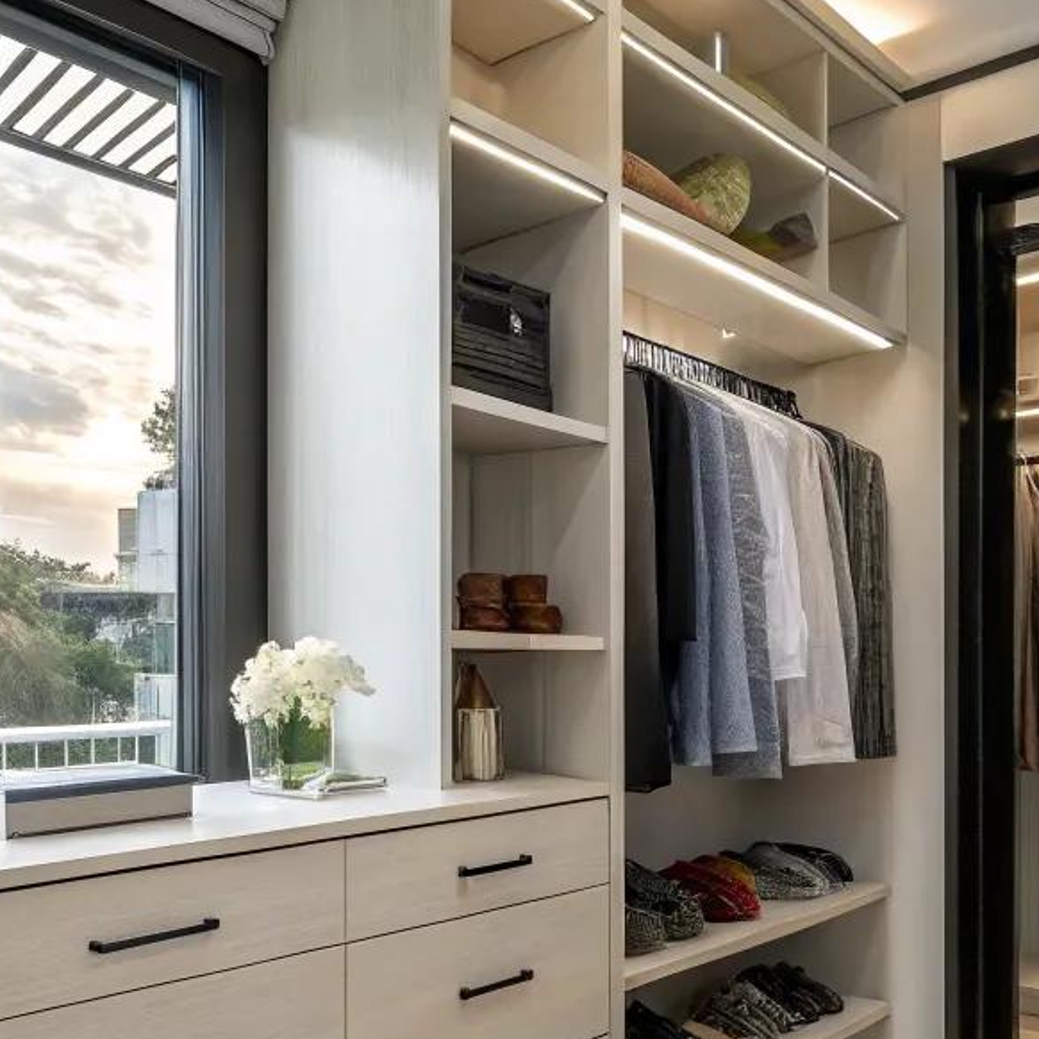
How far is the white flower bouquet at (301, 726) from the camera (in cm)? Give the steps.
Endpoints: (304, 636), (304, 797)
Physical size: about 24.3 cm
Size in the image = 797 - 636 = 161 px
Focal length: about 1210 px
Depth = focal length * physical size / size in the image = 1210 * 24.3 / 161 = 182.6 cm
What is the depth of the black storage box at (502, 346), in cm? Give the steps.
Endpoints: (456, 265), (551, 409)
Physical size: about 30.0 cm
Size in the image = sqrt((551 - 456)^2 + (409 - 265)^2) = 173 px
Depth = focal length * physical size / size in the image = 1210 * 30.0 / 173 = 209.8 cm
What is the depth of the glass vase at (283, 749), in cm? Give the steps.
Endpoints: (246, 753), (334, 753)
Physical size: about 13.6 cm
Size in the image = 334 - 246 = 88 px
Depth = focal length * physical size / size in the image = 1210 * 13.6 / 88 = 187.0 cm
